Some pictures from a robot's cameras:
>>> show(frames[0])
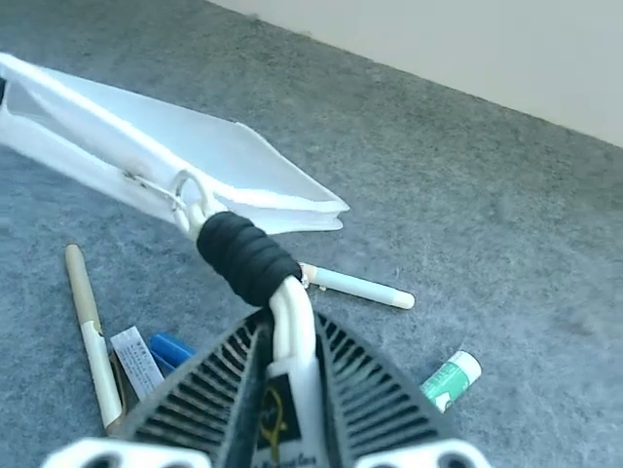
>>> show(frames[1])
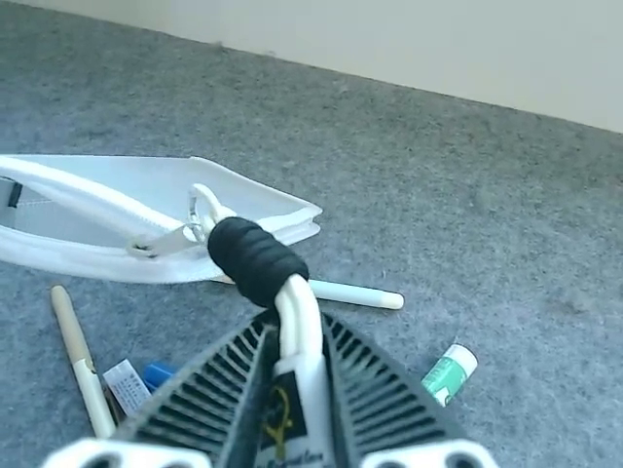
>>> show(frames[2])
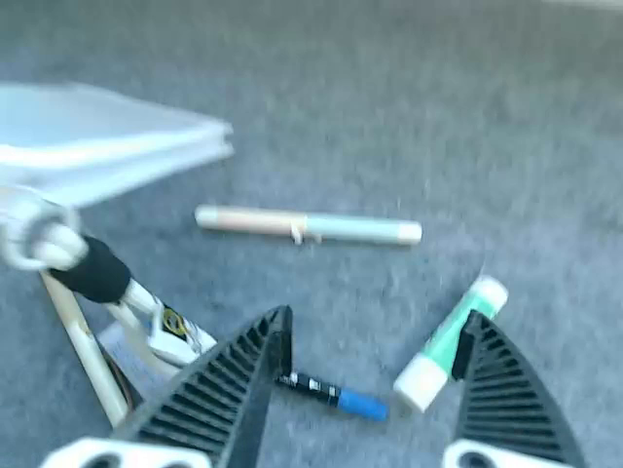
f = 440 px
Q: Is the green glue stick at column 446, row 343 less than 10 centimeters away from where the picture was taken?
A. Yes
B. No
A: B
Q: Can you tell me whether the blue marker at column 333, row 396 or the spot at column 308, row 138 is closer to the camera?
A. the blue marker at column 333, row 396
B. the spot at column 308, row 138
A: A
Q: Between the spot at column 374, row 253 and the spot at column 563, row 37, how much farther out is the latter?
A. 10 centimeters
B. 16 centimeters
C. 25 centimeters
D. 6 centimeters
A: A
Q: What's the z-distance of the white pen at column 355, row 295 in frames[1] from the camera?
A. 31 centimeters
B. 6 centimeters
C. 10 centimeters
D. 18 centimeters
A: A
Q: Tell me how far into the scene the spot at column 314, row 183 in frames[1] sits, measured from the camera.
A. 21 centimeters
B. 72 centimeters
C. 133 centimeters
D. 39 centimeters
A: D
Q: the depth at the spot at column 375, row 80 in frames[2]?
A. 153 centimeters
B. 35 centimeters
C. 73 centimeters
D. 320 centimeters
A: B
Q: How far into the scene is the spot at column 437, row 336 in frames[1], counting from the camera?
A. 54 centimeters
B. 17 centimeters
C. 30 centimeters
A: C
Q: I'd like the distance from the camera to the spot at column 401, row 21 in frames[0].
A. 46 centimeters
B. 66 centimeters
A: A
